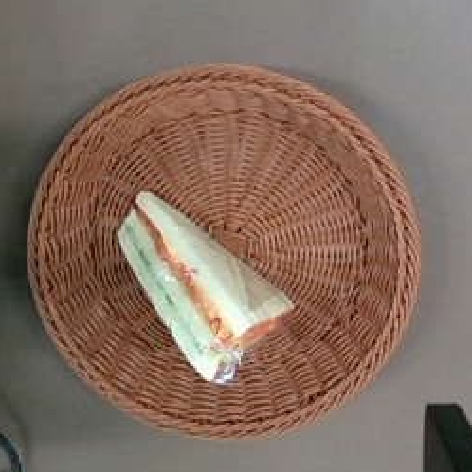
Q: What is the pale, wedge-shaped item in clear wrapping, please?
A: A sandwich
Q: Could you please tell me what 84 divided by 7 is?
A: 12
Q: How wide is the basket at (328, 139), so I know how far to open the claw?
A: 0.295 m.
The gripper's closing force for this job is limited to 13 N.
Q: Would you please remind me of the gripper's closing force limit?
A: The closing force limit is 13 N.
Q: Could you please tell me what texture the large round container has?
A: Woven, like wicker
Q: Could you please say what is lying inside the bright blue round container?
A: The container is brown, not blue
